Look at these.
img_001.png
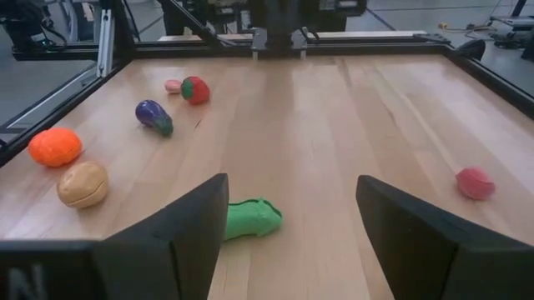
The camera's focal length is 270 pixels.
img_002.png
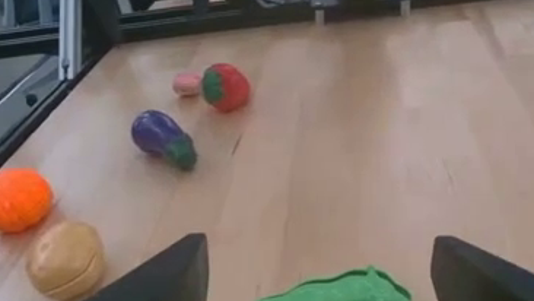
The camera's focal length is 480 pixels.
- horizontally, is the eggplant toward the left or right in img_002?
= left
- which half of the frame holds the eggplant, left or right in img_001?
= left
